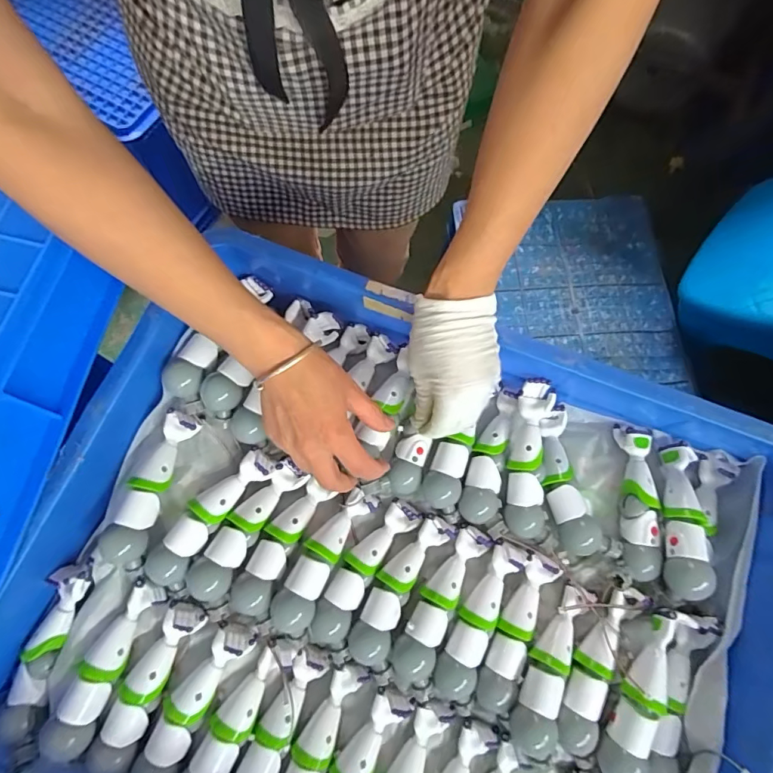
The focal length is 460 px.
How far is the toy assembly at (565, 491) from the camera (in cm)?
43.8
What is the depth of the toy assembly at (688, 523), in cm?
40.8
